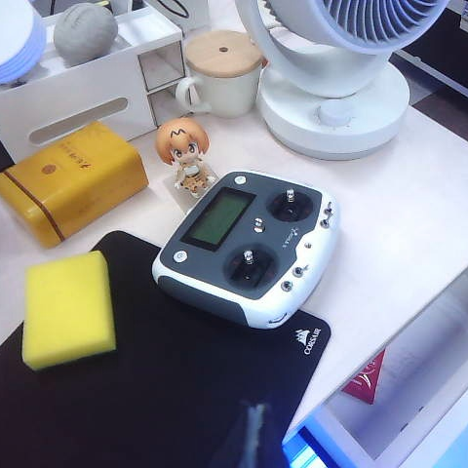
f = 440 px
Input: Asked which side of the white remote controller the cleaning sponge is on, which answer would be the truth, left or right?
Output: left
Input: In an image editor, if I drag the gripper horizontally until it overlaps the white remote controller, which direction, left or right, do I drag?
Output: left
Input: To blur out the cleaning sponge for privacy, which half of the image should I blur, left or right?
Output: left
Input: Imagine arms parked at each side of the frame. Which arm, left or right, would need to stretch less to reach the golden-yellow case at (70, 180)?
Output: left
